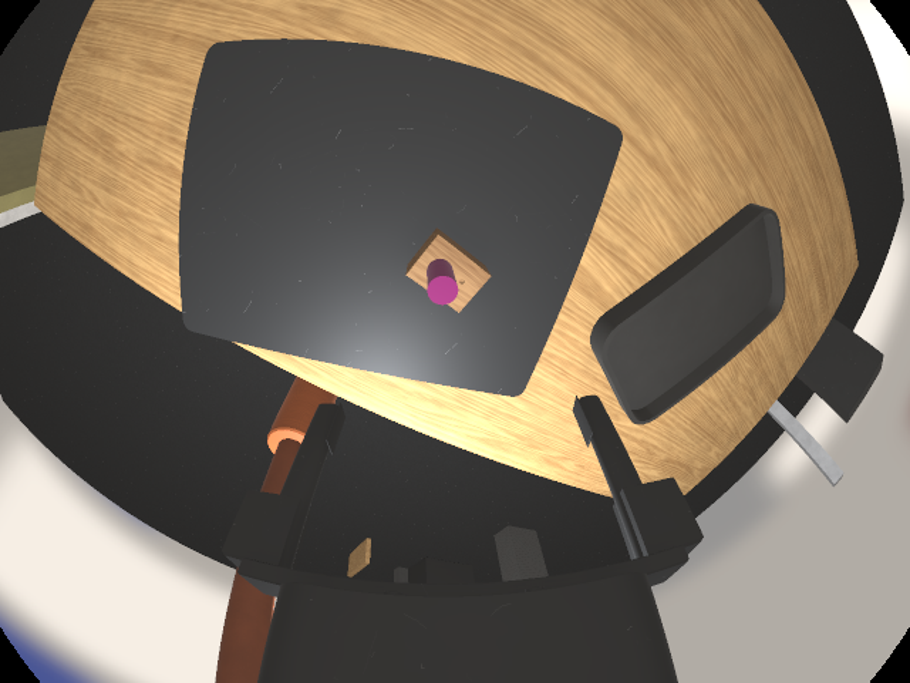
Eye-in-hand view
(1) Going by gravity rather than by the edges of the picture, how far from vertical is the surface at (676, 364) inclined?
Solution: About 90°
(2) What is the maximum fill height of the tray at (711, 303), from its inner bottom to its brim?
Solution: About 0.03 m
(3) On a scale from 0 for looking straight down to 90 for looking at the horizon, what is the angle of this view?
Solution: About 29°
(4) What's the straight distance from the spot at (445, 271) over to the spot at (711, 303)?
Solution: About 0.43 m
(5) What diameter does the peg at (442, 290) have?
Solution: About 0.03 m
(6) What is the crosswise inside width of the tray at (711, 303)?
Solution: About 0.21 m
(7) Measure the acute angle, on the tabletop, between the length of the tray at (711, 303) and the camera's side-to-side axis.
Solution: About 36°
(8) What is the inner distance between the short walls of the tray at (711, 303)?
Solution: About 0.38 m
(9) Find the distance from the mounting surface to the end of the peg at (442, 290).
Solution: About 0.06 m
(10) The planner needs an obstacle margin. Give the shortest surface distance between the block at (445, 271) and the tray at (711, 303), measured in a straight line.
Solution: About 0.18 m
